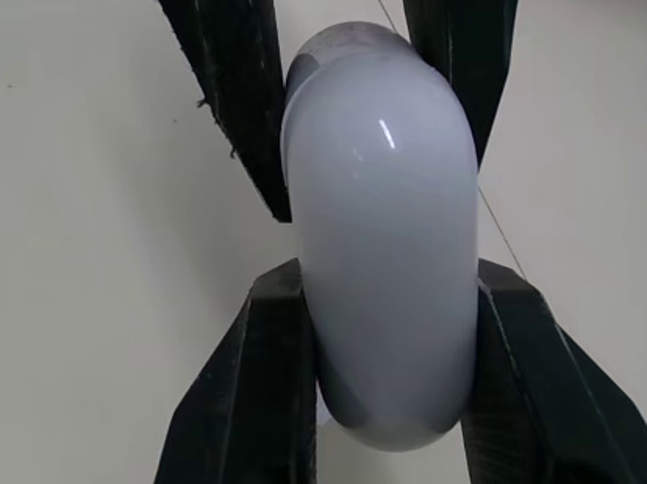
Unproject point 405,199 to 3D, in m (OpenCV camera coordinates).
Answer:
(0.009, -0.005, 0.064)

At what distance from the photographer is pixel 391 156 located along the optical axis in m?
0.06

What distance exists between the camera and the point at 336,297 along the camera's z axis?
0.07m

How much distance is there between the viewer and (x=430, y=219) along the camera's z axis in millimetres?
65

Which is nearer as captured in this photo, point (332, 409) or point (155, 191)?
point (332, 409)

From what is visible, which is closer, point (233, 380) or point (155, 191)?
point (233, 380)

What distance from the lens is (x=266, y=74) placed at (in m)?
0.07

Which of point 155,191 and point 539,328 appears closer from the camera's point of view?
point 539,328

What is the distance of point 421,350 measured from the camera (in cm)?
7.0

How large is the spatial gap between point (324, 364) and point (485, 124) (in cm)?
3.8

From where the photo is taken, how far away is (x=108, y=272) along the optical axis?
0.21 metres

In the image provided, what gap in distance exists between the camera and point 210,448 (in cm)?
6.3

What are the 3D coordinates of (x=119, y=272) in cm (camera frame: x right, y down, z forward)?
(-7.0, 1.0, 20.8)

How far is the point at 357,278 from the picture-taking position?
0.221ft

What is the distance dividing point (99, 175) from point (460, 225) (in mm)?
184

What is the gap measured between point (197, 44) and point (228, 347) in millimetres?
36

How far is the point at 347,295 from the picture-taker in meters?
0.07

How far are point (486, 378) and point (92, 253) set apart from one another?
169mm

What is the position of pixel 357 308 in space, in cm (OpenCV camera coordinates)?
(0.4, 0.7, 6.9)

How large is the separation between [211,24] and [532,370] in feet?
0.18
